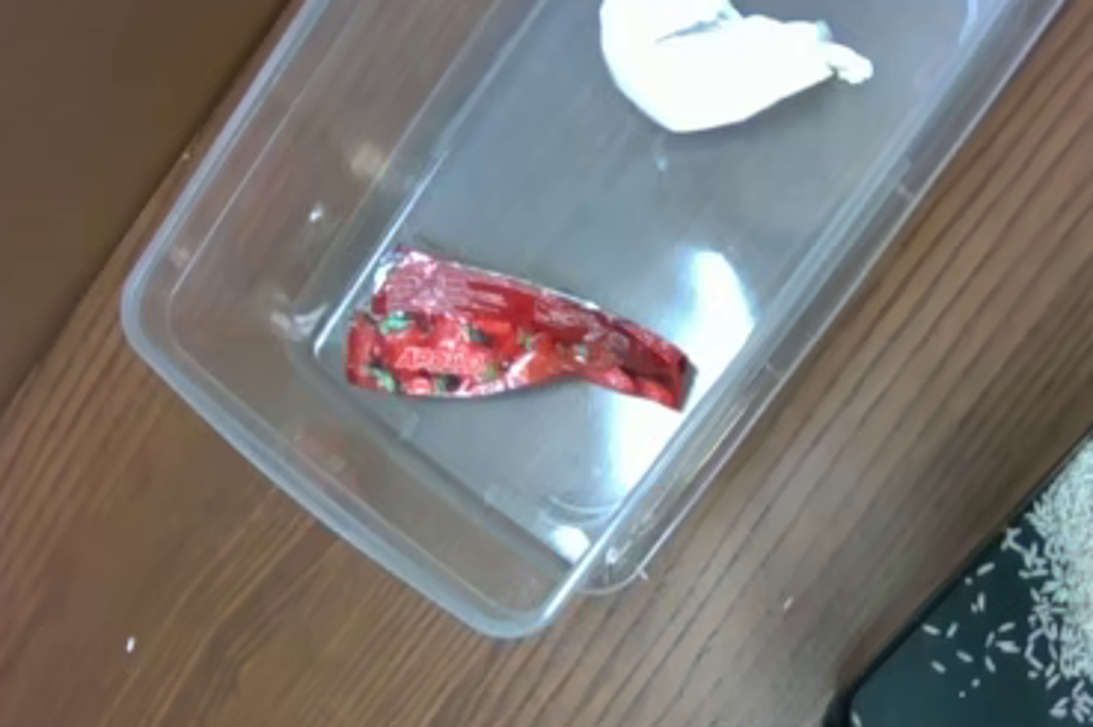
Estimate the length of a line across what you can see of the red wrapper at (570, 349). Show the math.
Physical span: about 13.2 cm
Edge pixels: (359, 314), (690, 369)
Apparent span = sqrt((690 - 359)^2 + (369 - 314)^2) = 336 px
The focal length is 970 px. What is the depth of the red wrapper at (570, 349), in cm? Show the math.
Distance = focal length * physical span / apparent span = 970 * 13.2 / 336 = 38.1 cm
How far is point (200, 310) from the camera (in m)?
0.331
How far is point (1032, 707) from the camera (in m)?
0.360
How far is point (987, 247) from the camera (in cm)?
37.0
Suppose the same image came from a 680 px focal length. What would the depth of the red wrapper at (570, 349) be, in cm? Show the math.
Distance = focal length * physical span / apparent span = 680 * 13.2 / 336 = 26.7 cm
